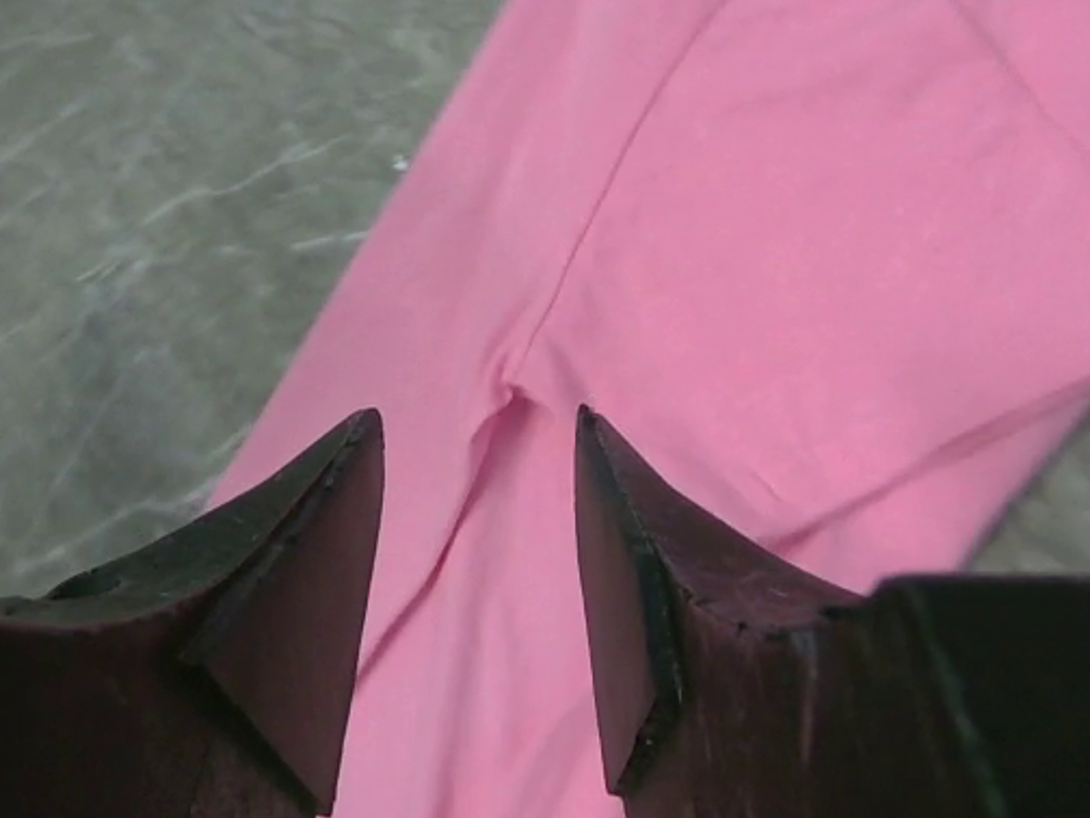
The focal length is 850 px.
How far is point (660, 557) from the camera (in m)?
0.084
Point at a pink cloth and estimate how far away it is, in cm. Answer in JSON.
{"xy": [807, 193], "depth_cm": 30.0}
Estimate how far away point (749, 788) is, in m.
0.051
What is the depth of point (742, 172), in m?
0.310
